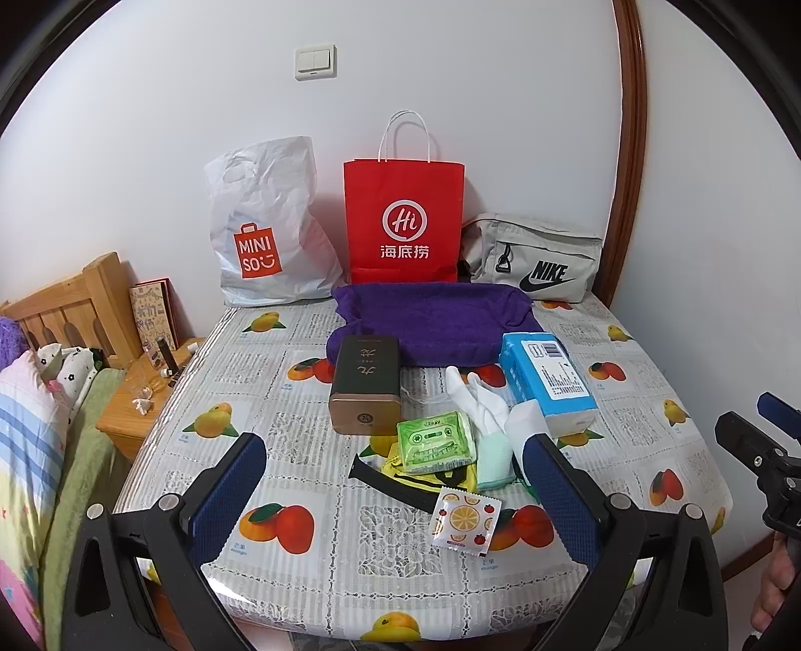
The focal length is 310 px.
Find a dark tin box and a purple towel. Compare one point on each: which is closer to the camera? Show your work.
Dark tin box: pixel (366, 386), depth ≈ 34.1 cm
Purple towel: pixel (431, 321), depth ≈ 55.2 cm
Depths: 34.1 < 55.2
Closer: dark tin box
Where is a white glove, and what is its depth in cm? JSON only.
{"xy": [471, 401], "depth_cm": 32.1}
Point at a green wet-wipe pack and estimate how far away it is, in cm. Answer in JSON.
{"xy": [436, 443], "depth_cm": 28.6}
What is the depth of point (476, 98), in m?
0.499
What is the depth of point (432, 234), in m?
0.572
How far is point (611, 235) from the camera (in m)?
0.676
